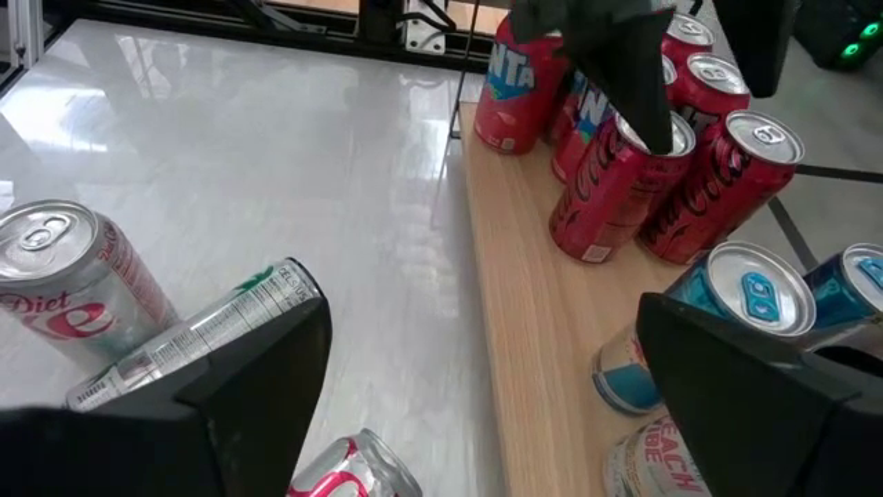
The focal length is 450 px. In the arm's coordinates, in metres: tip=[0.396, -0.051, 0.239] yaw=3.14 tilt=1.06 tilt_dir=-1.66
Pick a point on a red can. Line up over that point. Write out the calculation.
Red can: pixel (749, 152)
Going straight down, the gripper lands at: (410, 483)
Error right in the image ≈ 0.208 m
Error up in the image ≈ 0.181 m
Image right, in the arm's axes = (cos(yaw), sin(yaw)) = (cos(3.14), sin(3.14)) = (-1.000, 0.002)
Image up, in the arm's axes = (-sin(yaw), cos(yaw)) = (-0.002, -1.000)
Move = error right × image right + error up × image up = 0.208 × (-1.000, 0.002) + 0.181 × (-0.002, -1.000) = (-0.208, -0.181) m
Goal = tip + move = (0.396, -0.051) + (-0.208, -0.181) = (0.188, -0.232) m
Distance to move = √((-0.208)² + (-0.181)²) = 0.276 m
Lined up to begin with (within 0.02 m)? 0.276 ≥ 0.02, so no
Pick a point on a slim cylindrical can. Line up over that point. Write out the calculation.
Slim cylindrical can: pixel (526, 69)
Going straight down, the gripper lands at: (410, 483)
Error right in the image ≈ 0.073 m
Error up in the image ≈ 0.287 m
Image right, in the arm's axes = (cos(yaw), sin(yaw)) = (cos(3.14), sin(3.14)) = (-1.000, 0.002)
Image up, in the arm's axes = (-sin(yaw), cos(yaw)) = (-0.002, -1.000)
Move = error right × image right + error up × image up = 0.073 × (-1.000, 0.002) + 0.287 × (-0.002, -1.000) = (-0.074, -0.287) m
Goal = tip + move = (0.396, -0.051) + (-0.074, -0.287) = (0.322, -0.338) m
Distance to move = √((-0.074)² + (-0.287)²) = 0.296 m
Lined up to begin with (within 0.02 m)? 0.296 ≥ 0.02, so no
